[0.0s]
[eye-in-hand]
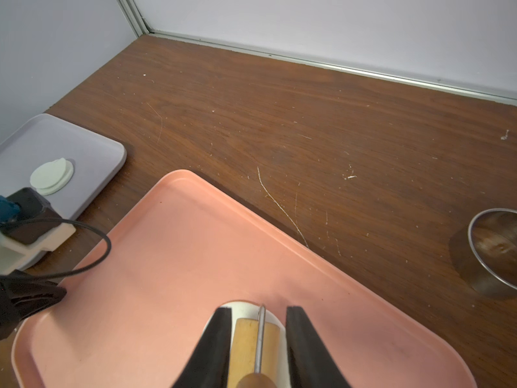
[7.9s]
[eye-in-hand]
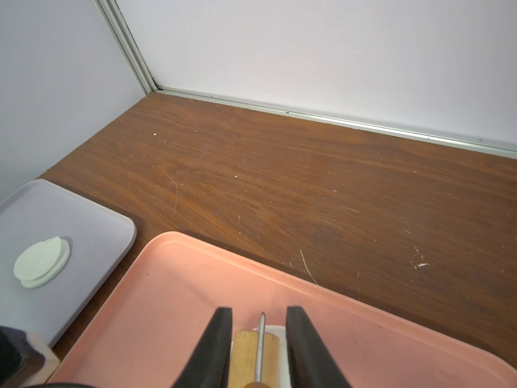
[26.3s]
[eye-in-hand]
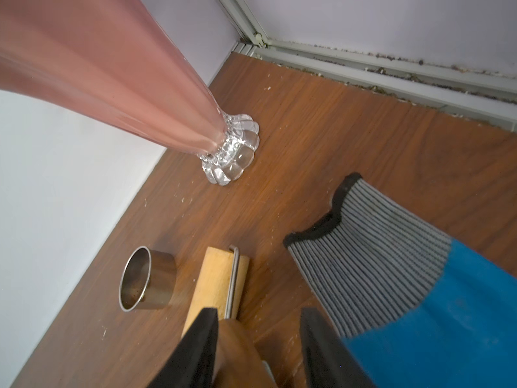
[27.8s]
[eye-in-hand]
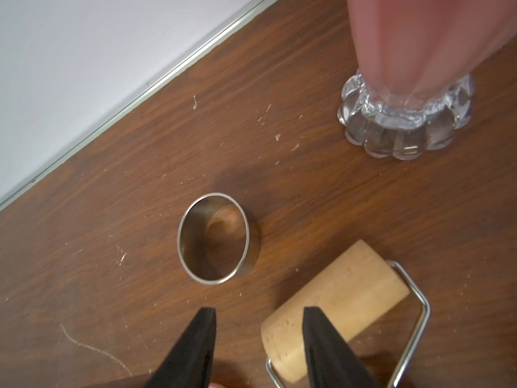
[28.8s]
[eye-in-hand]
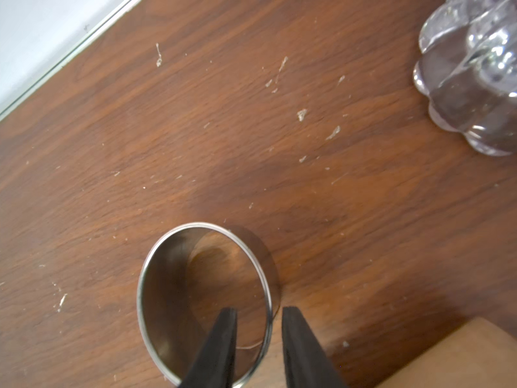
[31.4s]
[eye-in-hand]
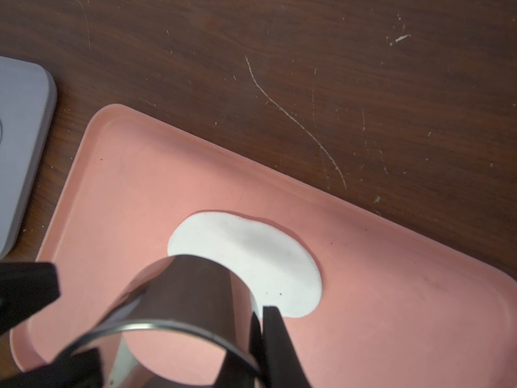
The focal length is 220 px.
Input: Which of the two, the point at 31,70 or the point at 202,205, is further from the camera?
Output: That's the point at 31,70.
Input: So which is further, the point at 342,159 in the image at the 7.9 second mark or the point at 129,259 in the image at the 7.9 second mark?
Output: The point at 342,159 in the image at the 7.9 second mark is the farther one.
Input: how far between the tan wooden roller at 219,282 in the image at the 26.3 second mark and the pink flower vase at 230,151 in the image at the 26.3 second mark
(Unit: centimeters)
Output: ~13.5 cm
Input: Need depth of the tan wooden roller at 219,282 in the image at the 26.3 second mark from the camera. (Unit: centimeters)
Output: That's 18.1 cm.
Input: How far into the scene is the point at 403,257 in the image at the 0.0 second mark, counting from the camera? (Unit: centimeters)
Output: About 24.2 cm.
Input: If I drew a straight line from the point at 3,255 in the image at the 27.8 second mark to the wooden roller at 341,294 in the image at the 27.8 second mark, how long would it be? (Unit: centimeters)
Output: Straight line: 53.8 cm.
